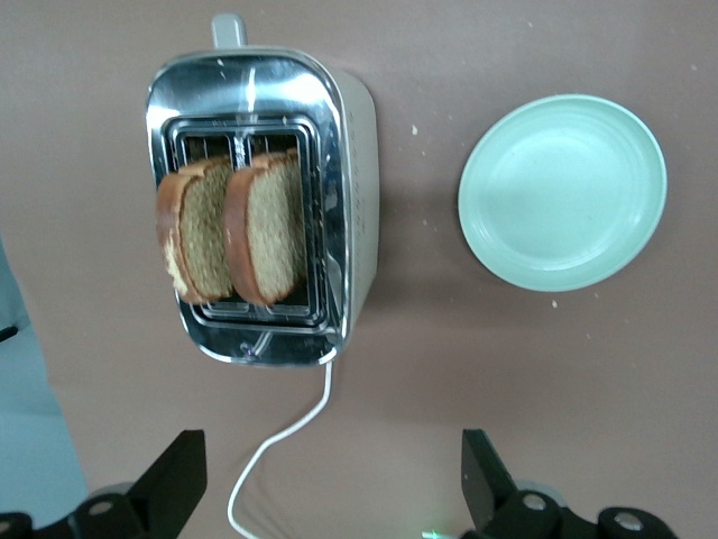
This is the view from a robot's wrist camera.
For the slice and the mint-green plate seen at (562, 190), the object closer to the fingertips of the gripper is the slice.
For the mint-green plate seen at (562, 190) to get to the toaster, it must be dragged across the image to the left.
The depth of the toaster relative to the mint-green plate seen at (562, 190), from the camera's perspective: closer.
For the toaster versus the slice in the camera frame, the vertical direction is up.
